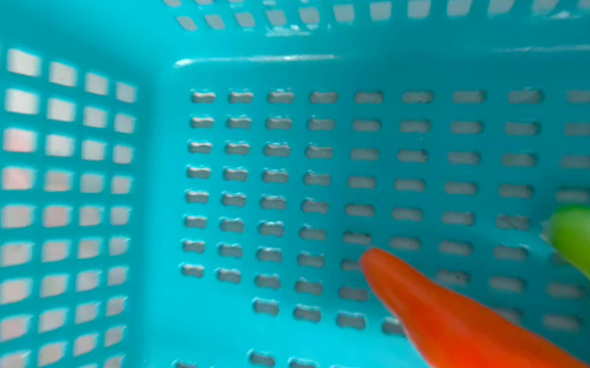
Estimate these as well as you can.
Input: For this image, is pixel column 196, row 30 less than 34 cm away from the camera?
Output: yes
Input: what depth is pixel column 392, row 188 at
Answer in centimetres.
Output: 16.6 cm
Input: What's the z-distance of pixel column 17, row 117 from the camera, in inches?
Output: 5.1 in
